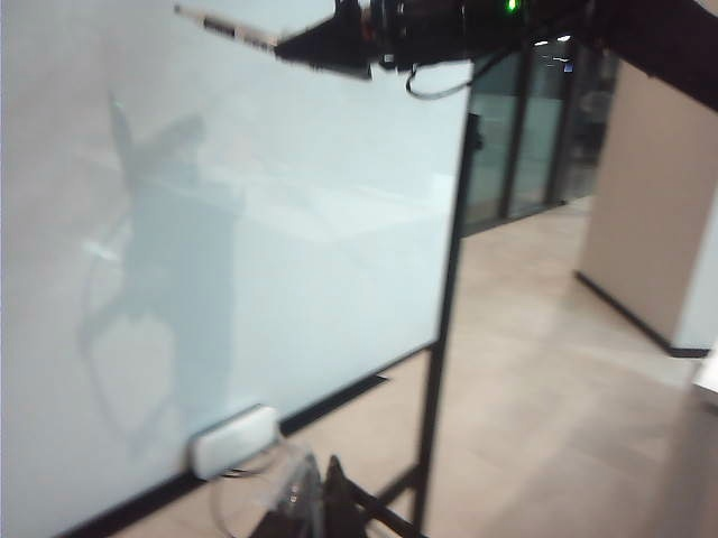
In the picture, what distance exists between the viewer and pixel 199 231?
598mm

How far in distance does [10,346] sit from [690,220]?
274.1 cm

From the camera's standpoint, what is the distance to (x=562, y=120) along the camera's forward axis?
4.648 meters

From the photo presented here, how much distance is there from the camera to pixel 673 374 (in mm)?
2409

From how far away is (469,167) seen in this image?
39.34 inches

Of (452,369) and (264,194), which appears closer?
(264,194)

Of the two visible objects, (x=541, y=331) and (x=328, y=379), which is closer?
(x=328, y=379)

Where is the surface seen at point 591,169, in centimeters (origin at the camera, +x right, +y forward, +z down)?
(220.5, 505.5, -99.5)

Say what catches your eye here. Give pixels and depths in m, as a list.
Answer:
- whiteboard (281, 223): 0.689 m

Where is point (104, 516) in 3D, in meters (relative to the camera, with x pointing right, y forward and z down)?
(-0.314, 0.609, 0.293)

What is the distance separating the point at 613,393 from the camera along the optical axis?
2.213 m

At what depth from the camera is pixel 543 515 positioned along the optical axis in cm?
154.4

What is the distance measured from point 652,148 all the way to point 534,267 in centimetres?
125.5

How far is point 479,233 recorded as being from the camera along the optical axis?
4507 mm

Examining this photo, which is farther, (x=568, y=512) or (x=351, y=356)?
(x=568, y=512)

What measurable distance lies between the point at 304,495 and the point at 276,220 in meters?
0.616

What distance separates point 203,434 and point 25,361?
0.255m

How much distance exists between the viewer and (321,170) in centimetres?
71.6
